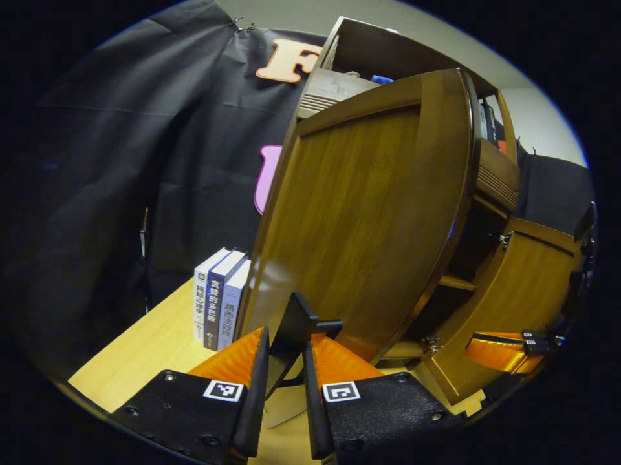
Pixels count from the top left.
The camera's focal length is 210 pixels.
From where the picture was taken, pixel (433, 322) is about 530 millimetres away.
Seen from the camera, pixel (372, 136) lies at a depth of 138 millimetres.
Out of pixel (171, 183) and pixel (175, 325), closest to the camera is pixel (175, 325).
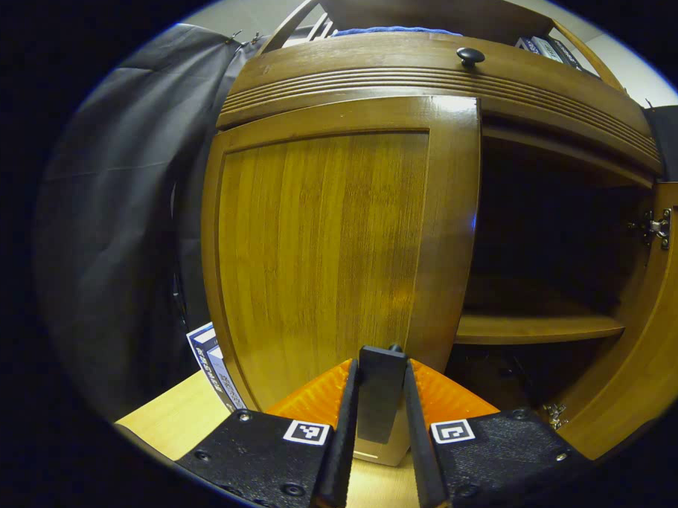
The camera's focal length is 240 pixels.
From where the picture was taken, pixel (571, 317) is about 186 millimetres away.
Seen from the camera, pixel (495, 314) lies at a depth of 229 millimetres.
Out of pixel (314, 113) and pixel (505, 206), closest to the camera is pixel (314, 113).
